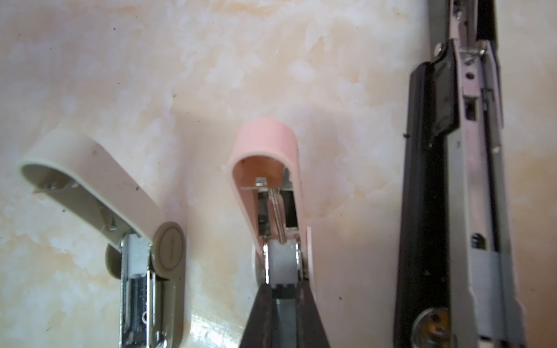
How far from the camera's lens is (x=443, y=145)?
0.11 m

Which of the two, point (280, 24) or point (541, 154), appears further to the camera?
point (280, 24)

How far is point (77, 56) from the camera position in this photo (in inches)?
7.10

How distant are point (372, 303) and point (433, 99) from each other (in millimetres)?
101

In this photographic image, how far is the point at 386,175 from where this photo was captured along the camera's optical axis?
0.409 feet

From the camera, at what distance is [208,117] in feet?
0.49

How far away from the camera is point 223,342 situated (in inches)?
4.73

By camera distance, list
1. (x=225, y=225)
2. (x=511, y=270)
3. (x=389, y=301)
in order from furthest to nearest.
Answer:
(x=225, y=225), (x=389, y=301), (x=511, y=270)

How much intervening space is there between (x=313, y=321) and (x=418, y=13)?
0.18m

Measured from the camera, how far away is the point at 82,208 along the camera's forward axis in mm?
95

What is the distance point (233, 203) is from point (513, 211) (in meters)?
0.14

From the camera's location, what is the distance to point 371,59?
141 millimetres

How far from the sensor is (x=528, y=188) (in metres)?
0.11

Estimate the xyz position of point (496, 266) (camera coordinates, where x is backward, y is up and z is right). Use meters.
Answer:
(-0.082, -0.031, 0.079)

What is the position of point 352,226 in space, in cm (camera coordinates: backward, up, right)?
(-12.2, -2.6, 4.0)

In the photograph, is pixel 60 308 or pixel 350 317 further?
pixel 60 308

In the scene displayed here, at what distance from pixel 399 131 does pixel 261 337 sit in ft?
0.38
